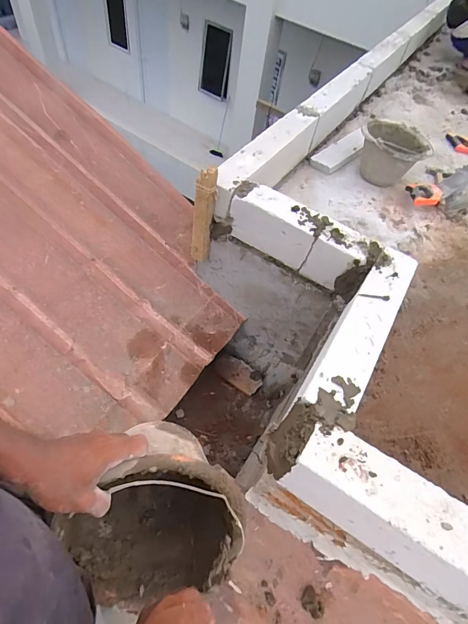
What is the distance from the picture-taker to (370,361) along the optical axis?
2.460 feet

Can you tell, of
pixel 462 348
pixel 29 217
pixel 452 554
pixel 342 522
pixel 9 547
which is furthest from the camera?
pixel 29 217

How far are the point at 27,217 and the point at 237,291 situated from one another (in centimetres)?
74.9

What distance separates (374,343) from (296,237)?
36.3 cm

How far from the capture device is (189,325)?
4.210ft

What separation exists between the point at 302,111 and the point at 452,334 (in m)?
0.92

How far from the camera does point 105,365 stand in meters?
1.16

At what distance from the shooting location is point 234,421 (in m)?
1.35

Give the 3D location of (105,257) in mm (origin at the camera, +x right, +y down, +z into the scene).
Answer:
(-454, -193, 1280)

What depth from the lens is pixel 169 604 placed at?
39.9cm

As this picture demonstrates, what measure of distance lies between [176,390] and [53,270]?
0.57 m

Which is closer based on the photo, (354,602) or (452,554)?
(452,554)

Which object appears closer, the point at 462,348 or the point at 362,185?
the point at 462,348

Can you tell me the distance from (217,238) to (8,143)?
0.87m

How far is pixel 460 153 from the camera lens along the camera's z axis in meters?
1.58

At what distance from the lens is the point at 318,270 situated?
1.02m

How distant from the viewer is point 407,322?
40.84 inches

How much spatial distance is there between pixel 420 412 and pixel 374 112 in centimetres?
148.0

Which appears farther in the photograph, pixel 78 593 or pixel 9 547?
pixel 78 593

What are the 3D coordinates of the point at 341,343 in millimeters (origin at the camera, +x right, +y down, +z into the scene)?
(223, 66, 760)

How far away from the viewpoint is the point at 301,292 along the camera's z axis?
43.80 inches

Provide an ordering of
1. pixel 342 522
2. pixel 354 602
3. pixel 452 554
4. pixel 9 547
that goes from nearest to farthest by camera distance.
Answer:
pixel 9 547 < pixel 452 554 < pixel 342 522 < pixel 354 602

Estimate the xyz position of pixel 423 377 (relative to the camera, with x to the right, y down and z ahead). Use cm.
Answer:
(48.7, 16.7, 94.0)
